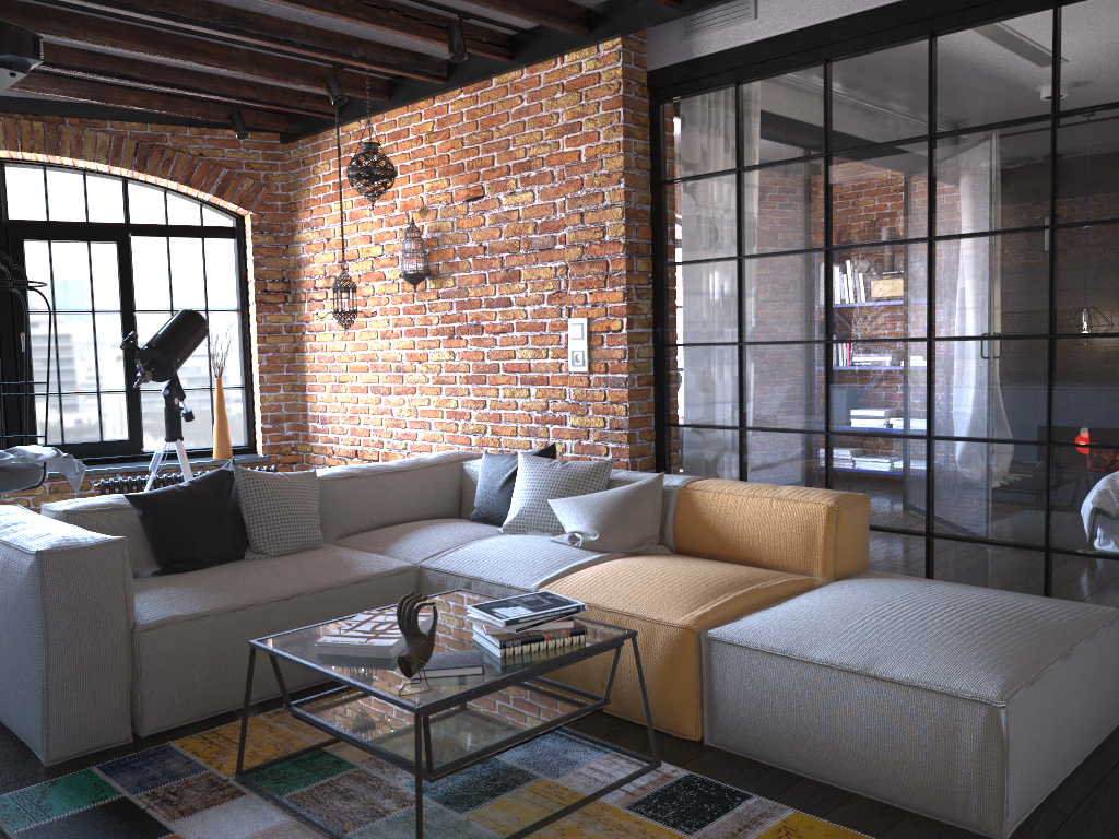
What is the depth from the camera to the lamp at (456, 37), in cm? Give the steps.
Opposite edges: (452, 23), (459, 62)
Real size across the view ~ 18.3 cm
Size in pixels = sqrt((459 - 452)**2 + (62 - 23)**2) = 40 px
Focal length ~ 970 px
Distance = focal length * real size / size in pixels = 970 * 18.3 / 40 = 443.8 cm
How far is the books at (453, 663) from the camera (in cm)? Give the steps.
Opposite edges: (423, 667), (484, 663)
Real size across the view ~ 15.2 cm
Size in pixels = sqrt((484 - 423)**2 + (667 - 663)**2) = 61 px
Distance = focal length * real size / size in pixels = 970 * 15.2 / 61 = 241.7 cm
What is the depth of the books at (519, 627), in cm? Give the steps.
Opposite edges: (467, 619), (579, 621)
Real size across the view ~ 30.3 cm
Size in pixels = sqrt((579 - 467)**2 + (621 - 619)**2) = 112 px
Distance = focal length * real size / size in pixels = 970 * 30.3 / 112 = 262.4 cm
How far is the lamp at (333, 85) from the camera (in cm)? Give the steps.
Opposite edges: (327, 74), (341, 106)
Real size across the view ~ 18.3 cm
Size in pixels = sqrt((341 - 327)**2 + (106 - 74)**2) = 35 px
Distance = focal length * real size / size in pixels = 970 * 18.3 / 35 = 507.2 cm
